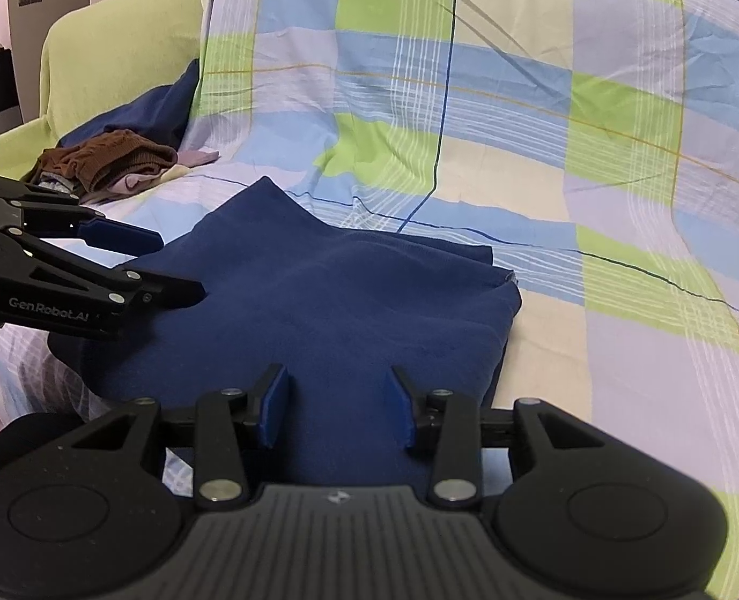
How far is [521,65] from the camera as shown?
50.6 cm

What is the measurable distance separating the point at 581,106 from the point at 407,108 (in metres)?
0.277

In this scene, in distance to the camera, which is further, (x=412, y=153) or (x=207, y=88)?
(x=207, y=88)

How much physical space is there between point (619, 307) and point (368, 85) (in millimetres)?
495

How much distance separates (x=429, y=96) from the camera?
55.6 centimetres

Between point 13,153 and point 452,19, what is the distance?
1378 mm

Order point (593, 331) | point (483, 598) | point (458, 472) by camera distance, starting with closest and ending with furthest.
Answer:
point (483, 598) < point (458, 472) < point (593, 331)

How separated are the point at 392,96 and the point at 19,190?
55.0 centimetres

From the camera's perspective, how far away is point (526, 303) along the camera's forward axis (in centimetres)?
31.4

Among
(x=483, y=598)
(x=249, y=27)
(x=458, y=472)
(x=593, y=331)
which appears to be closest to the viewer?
(x=483, y=598)

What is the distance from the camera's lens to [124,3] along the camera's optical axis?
72.9 cm

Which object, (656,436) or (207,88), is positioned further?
(207,88)

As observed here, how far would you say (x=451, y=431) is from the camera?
77mm

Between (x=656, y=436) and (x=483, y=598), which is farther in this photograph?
(x=656, y=436)

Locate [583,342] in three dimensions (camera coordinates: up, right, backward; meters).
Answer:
(-0.033, 0.165, -0.278)

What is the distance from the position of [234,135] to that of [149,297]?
64.9 cm

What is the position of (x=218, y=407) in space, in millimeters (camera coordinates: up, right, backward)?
(-24, -33, -83)

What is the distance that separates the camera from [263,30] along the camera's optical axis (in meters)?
0.609

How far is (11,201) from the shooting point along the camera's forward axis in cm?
12.4

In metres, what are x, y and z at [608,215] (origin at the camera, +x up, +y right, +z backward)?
(0.111, 0.327, -0.471)

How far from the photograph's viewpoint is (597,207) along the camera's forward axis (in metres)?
0.483

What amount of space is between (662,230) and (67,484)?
625 millimetres

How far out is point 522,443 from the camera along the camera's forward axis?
7.6 cm
